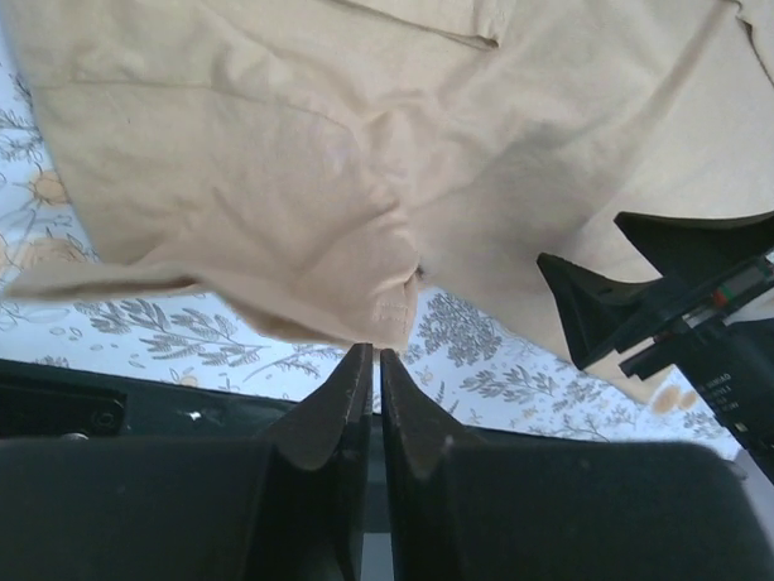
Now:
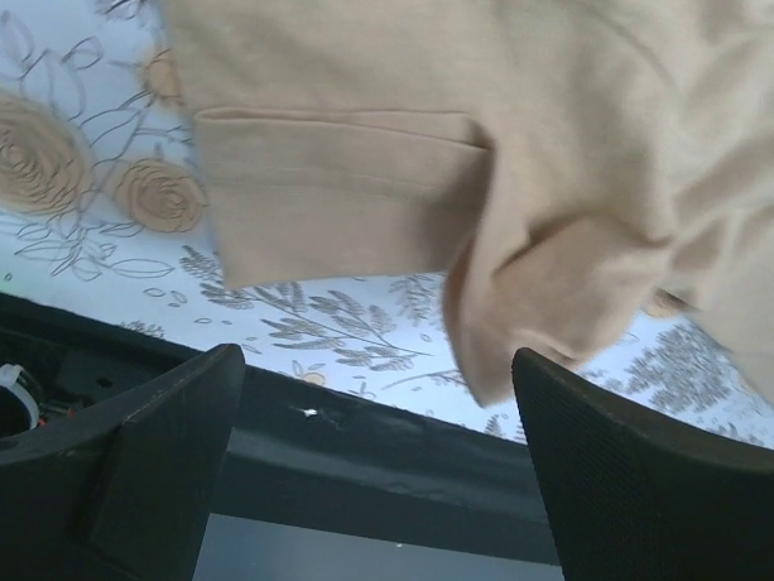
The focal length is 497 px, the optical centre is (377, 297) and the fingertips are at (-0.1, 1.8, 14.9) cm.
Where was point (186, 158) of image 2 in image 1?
[67, 234]
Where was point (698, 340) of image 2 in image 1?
[457, 302]
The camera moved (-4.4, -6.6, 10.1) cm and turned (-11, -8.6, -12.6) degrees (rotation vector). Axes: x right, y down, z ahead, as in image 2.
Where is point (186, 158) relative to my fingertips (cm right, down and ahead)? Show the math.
Same point in image 1: (67, 234)
Lens distortion: small
Without the rotation = (67, 234) rotated by (11, 8.6, 12.6) degrees = (179, 85)
Disparity in y = 85 - 158 = -73 px
Pixels from centre = 85 - 297 = -212 px
Depth = (focal length * move down - pixels from centre * move ahead) / disparity = (497 * (-6.6) - (-212) * 10.1) / (-73) = (-3280.2 - (-2141.2)) / (-73) = -1139 / (-73) = 15.6 cm
Right of the camera = (x - centre x) * depth / focal length = (186 - 377) * 15.6 / 497 = -6.0 cm
Down from the camera = (y - centre y) * depth / focal length = (158 - 297) * 15.6 / 497 = -4.4 cm
From the fingertips = (right, down, depth) - fingertips = (-6.0, -4.4, 15.6) - (-0.1, 1.8, 14.9) = (-5.9, -6.2, 0.7) cm
Would the fingertips close on that exact spot? no
